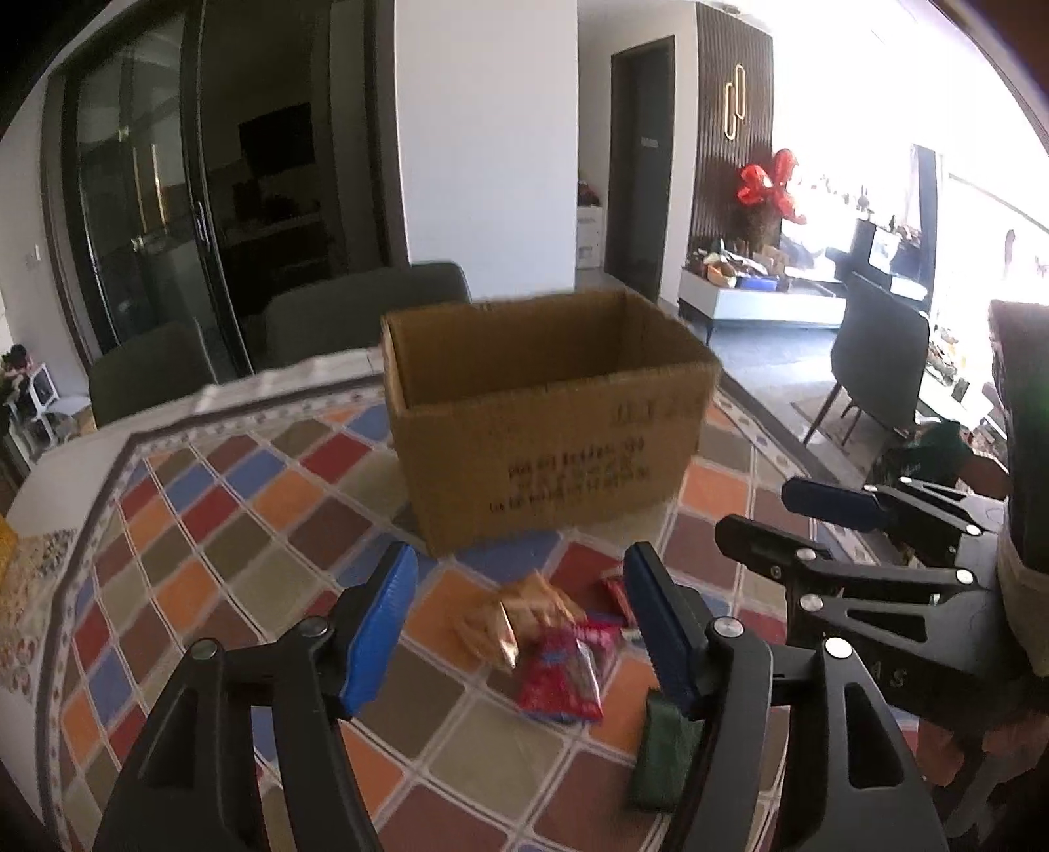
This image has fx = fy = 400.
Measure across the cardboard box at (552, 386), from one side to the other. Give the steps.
Physical span ≈ 20.1 cm
Opposite edges: (534, 298), (582, 523)
Span in the image = √((582 - 534)² + (523 - 298)²) = 230 px
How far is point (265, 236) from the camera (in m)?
2.36
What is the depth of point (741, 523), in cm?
13.7
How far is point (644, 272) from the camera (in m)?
3.00
